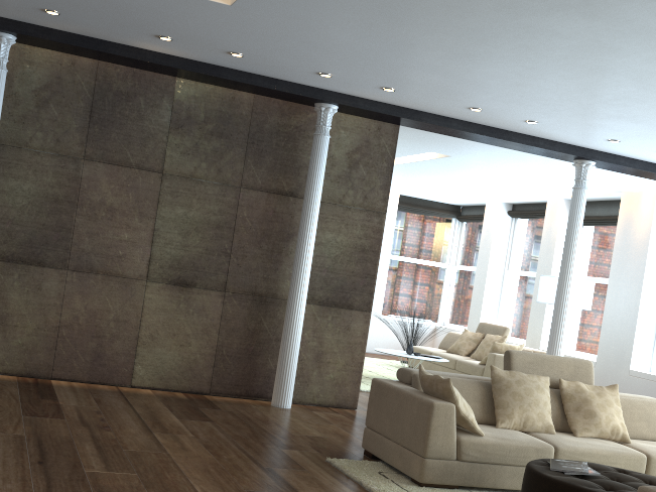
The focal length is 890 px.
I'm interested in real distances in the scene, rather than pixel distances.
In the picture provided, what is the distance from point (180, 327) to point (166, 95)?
7.06 ft

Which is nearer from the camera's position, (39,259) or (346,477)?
(346,477)

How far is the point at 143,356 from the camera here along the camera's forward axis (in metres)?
8.21

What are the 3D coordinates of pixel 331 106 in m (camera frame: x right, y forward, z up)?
(0.03, 8.45, 1.31)

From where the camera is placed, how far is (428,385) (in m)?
6.10

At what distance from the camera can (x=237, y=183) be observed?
8483 mm

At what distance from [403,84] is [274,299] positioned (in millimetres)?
2428

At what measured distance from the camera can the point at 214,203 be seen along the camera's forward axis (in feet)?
27.6

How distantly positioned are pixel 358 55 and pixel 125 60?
2.21 m

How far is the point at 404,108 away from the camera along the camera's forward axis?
28.3 ft

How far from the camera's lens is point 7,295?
25.5ft

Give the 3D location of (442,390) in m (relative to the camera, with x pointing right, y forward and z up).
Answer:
(0.76, 5.96, -0.96)

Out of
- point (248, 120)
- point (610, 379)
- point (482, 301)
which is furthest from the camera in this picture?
point (482, 301)

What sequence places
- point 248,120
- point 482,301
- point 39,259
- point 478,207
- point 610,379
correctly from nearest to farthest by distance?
point 39,259
point 248,120
point 610,379
point 482,301
point 478,207

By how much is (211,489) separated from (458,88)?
13.3 ft

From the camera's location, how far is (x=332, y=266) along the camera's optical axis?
8.85 metres

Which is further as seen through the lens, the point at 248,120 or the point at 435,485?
the point at 248,120

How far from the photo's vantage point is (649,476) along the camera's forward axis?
5.59 m

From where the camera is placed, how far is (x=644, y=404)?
23.7 ft

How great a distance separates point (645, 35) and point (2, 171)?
529cm

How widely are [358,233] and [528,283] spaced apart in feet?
22.0

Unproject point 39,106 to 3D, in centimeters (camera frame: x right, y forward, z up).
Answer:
(-254, 784, 123)

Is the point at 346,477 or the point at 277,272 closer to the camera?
the point at 346,477
